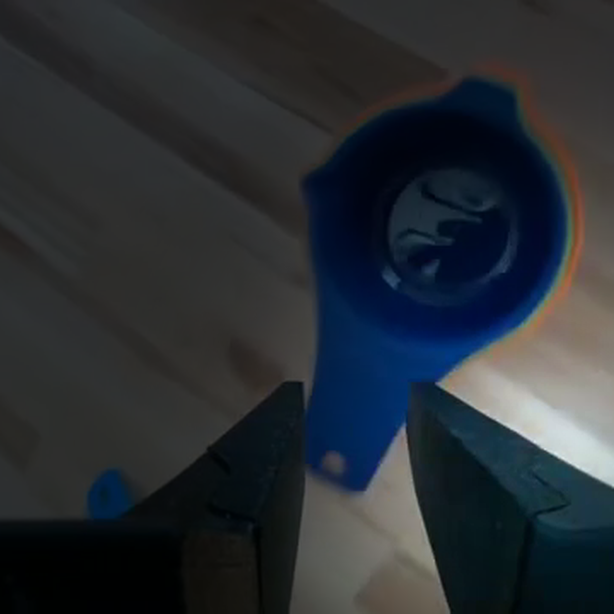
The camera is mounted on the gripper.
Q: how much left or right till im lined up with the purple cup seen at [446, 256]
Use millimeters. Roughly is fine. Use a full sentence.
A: The left/right gap between the gripper fingers and the purple cup seen at [446, 256] measures 39 mm right.
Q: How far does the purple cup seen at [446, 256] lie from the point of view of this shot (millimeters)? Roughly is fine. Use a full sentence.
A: The purple cup seen at [446, 256] sits 206 mm from the camera.
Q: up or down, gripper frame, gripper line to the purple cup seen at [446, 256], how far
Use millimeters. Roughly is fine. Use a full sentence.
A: Relative to where the jaws point in the wrist view, the purple cup seen at [446, 256] is 2 mm up.
